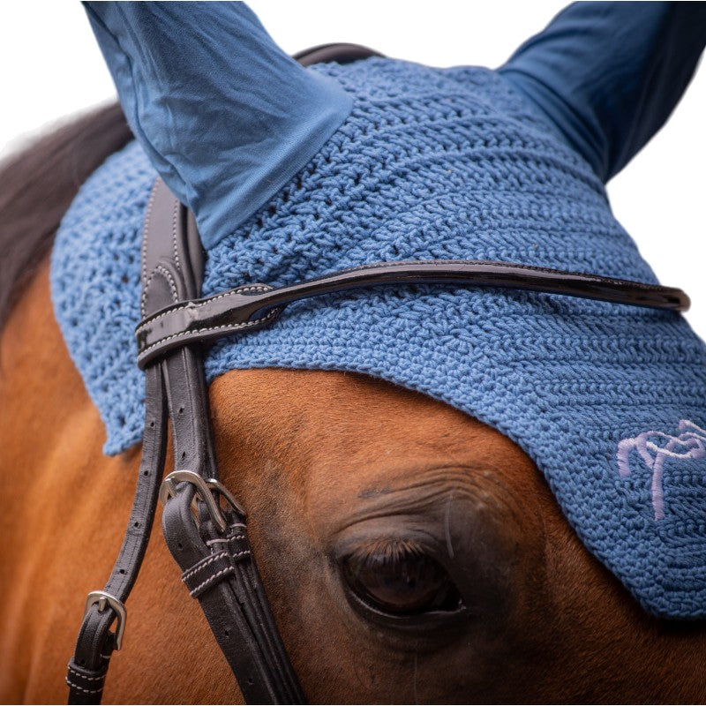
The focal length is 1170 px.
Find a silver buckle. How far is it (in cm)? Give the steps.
Pixel: (201, 493)
Endpoints: (166, 477), (244, 514)
Apparent size = √((244 − 166)² + (514 − 477)²) = 86 px
Real size ≈ 3.2 cm
Depth = focal length × real size ÷ apparent size = 1170 × 3.2 ÷ 86 = 43.5 cm
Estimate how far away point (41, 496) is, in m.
0.52
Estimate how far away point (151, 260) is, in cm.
47.3
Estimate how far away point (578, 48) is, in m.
0.55
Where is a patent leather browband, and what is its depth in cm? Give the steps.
Pixel: (379, 274)
Endpoints: (140, 322), (679, 291)
Apparent size = √((679 − 140)² + (322 − 291)²) = 540 px
Real size ≈ 20.4 cm
Depth = focal length × real size ÷ apparent size = 1170 × 20.4 ÷ 540 = 44.2 cm
